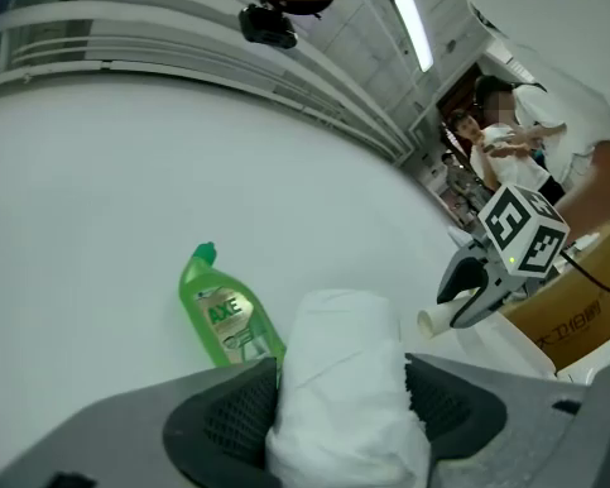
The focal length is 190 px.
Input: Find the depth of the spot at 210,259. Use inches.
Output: 10.0 inches
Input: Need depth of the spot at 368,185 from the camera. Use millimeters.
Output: 1119 millimeters
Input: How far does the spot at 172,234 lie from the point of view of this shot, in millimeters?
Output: 301 millimeters
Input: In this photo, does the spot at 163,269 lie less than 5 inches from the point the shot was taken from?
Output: No
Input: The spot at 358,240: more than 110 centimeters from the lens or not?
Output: No
